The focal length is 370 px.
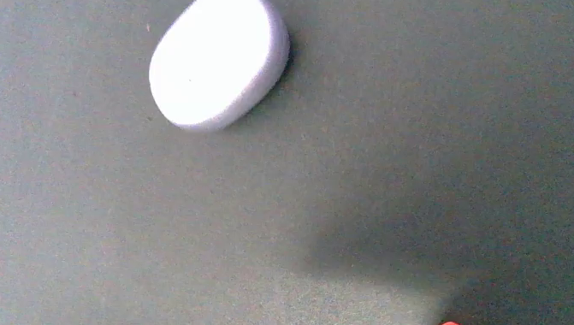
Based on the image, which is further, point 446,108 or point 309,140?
point 309,140

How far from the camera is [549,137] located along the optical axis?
107mm

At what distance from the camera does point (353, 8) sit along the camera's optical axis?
0.471ft

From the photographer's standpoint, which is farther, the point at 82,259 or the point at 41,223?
the point at 41,223

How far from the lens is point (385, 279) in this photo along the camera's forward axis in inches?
4.99

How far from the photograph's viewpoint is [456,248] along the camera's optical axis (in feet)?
0.38

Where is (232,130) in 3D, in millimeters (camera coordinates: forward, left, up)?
(168, 24, 14)

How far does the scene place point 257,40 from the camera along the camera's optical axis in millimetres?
140

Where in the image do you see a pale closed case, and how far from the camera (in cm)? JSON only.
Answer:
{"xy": [218, 55], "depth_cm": 14.4}

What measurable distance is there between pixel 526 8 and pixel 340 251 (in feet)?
0.33

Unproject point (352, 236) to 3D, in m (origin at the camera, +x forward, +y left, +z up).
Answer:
(0.134, -0.024, -0.027)

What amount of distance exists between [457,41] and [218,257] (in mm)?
127

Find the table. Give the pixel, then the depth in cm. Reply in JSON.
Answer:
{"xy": [70, 272], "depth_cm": 21.9}

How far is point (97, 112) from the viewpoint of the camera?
8.63 inches

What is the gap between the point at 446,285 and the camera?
11.7cm

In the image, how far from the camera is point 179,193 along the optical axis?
180 mm

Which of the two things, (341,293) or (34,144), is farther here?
(34,144)

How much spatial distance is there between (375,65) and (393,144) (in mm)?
30

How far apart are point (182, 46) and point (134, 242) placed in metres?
0.10
